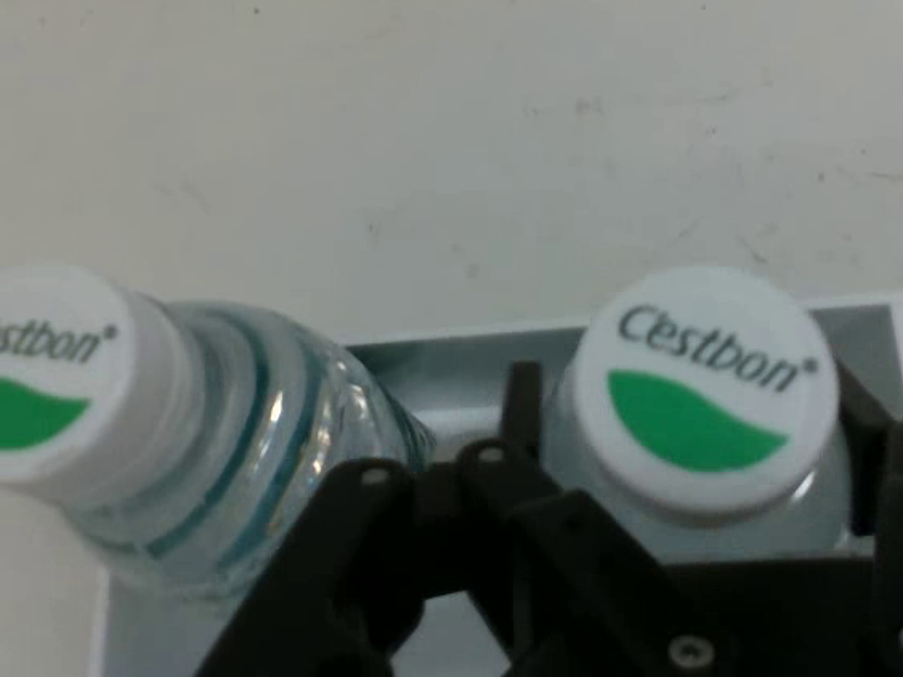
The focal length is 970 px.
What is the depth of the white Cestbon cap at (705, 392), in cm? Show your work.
Real span ≈ 3.9 cm
Endpoints: (592, 322), (817, 461)
Span in pixels = sqrt((817 - 592)^2 + (461 - 322)^2) = 264 px
Depth = focal length * real span / span in pixels = 970 * 3.9 / 264 = 14.3 cm
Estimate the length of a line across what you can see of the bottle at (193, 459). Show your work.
Real span ≈ 5.2 cm
Endpoints: (164, 592), (228, 305)
Span in pixels = sqrt((228 - 164)^2 + (592 - 305)^2) = 294 px
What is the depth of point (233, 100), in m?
0.37
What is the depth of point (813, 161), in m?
0.33
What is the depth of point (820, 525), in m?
0.15
